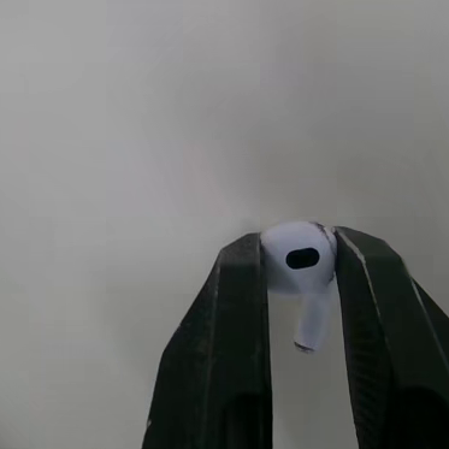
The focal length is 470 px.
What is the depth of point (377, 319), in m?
0.069
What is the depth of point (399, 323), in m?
0.067
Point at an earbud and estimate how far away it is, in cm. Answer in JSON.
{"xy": [301, 248], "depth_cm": 10.0}
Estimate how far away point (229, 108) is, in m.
0.106
